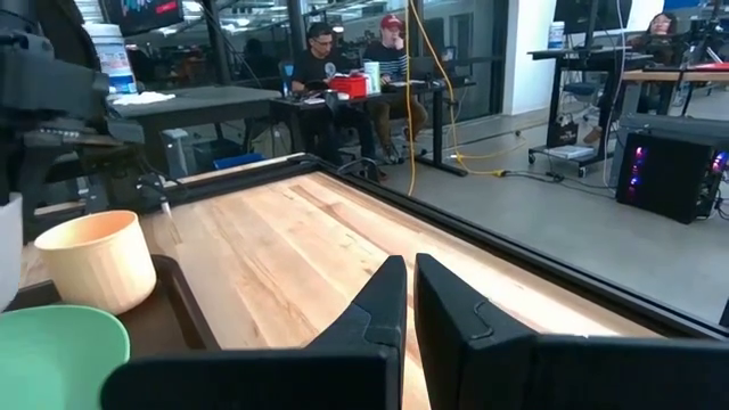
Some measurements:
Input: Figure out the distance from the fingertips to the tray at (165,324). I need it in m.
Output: 0.354
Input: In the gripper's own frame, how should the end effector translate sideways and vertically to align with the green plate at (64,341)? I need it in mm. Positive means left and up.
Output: (+288, -177)
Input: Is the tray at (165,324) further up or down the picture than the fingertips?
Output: down
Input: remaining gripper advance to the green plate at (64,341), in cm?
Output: 16.8
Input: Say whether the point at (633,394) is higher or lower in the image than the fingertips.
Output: lower
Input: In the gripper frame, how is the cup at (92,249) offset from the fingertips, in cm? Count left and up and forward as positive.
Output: (+27.5, -10.8, +21.2)
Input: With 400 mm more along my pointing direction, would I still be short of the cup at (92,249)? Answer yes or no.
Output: no
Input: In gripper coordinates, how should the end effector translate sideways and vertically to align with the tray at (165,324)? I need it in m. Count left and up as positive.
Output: (+0.218, -0.188)
